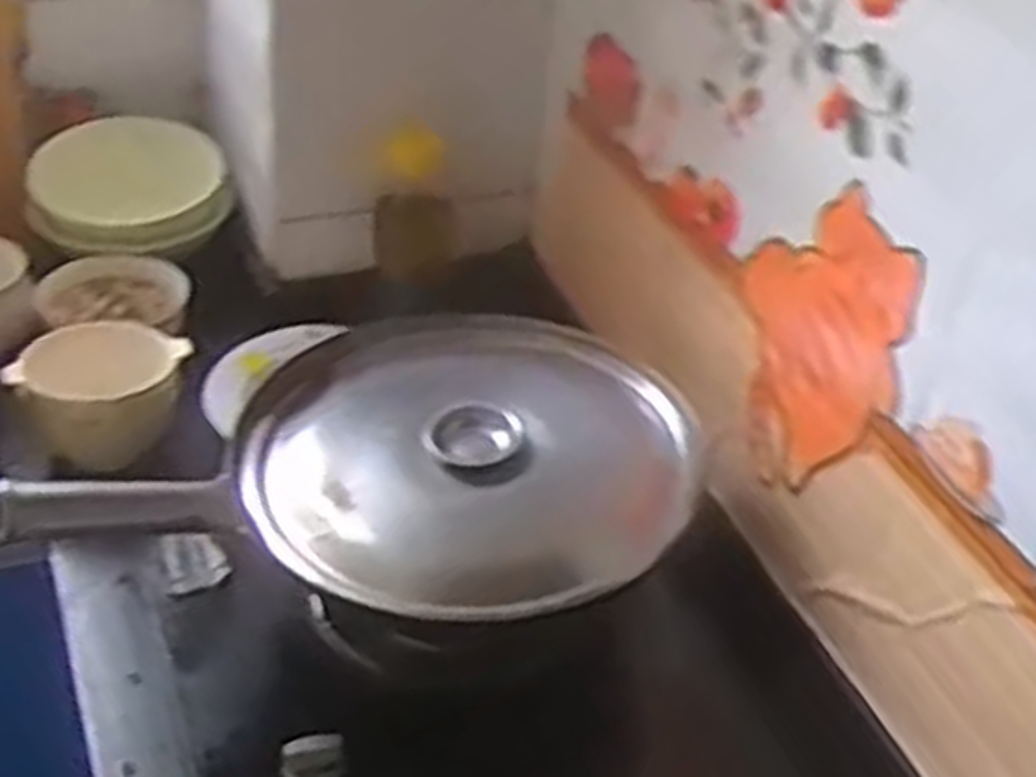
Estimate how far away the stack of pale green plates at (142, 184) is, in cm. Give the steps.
Edge pixels: (24, 184), (229, 184)
Physical size: about 21.4 cm
Apparent size = 229 - 24 = 205 px
Focal length: about 1360 px
Distance = focal length * physical size / apparent size = 1360 * 21.4 / 205 = 142.0 cm
